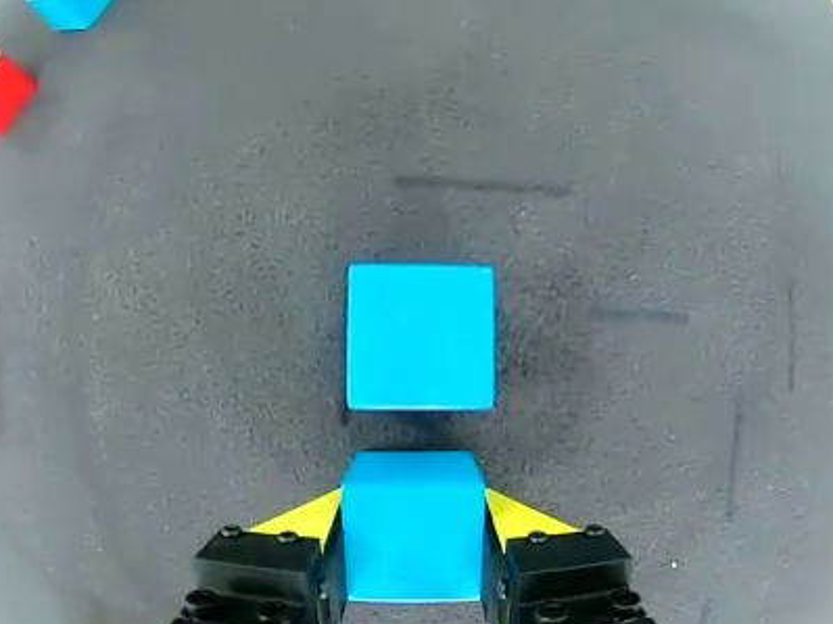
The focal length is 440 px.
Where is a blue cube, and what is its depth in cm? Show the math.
Pixel: (418, 318)
Endpoints: (347, 337), (493, 337)
Size in the image = 493 - 347 = 146 px
Physical size ≈ 2.9 cm
Distance from the camera = focal length * physical size / size in the image = 440 * 2.9 / 146 = 8.7 cm
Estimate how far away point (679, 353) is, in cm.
12.2
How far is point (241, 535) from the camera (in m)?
0.071
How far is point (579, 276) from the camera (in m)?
0.121
